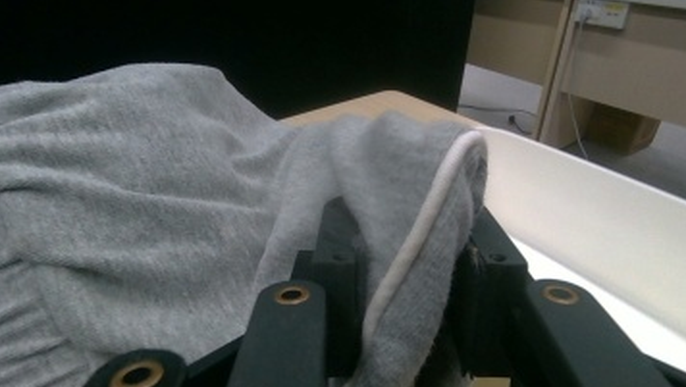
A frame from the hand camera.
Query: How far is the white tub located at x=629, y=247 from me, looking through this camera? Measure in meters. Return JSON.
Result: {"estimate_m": 0.318}
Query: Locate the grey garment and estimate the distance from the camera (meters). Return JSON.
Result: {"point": [407, 247], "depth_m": 0.087}
